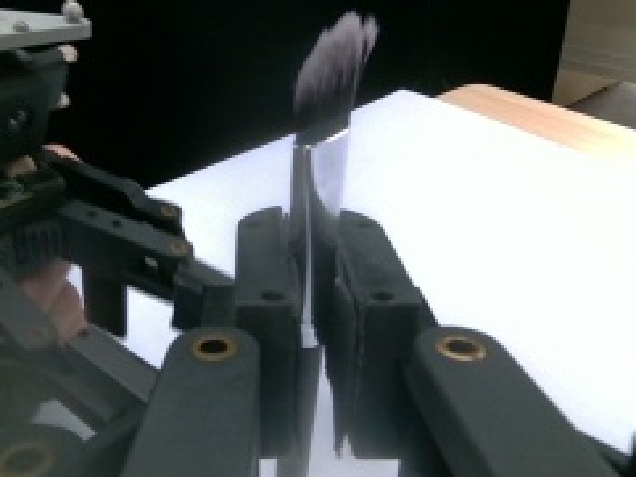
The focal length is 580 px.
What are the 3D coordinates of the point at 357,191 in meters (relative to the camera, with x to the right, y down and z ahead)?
(0.031, -0.039, 0.470)

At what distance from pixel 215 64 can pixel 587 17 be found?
1123 millimetres

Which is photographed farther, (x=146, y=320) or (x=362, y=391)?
(x=146, y=320)

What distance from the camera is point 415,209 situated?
43.9cm

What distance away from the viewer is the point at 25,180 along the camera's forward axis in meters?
0.185

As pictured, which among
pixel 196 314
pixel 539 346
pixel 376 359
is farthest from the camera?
pixel 539 346

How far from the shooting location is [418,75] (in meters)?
1.188

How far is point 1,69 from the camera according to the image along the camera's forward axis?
0.172 metres

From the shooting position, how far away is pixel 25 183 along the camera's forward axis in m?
0.184

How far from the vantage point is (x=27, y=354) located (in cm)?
13.2

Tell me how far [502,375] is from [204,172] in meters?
0.485

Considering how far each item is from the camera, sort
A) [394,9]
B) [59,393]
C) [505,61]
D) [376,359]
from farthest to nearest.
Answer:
[505,61] > [394,9] > [59,393] > [376,359]

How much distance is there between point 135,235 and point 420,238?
259 millimetres

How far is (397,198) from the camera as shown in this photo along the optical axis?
0.453m

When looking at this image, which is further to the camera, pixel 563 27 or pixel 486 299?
pixel 563 27

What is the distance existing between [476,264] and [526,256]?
0.032m

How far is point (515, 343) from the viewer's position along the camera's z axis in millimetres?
323

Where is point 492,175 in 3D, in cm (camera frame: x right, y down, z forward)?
(13.5, -5.0, 46.4)

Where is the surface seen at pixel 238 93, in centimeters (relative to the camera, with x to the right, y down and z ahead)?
(-13.9, -25.2, 98.1)

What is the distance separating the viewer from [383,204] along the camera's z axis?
44.8cm

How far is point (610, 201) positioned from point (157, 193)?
1.179 feet

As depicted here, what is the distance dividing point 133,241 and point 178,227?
0.068 feet

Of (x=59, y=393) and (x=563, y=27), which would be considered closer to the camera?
(x=59, y=393)
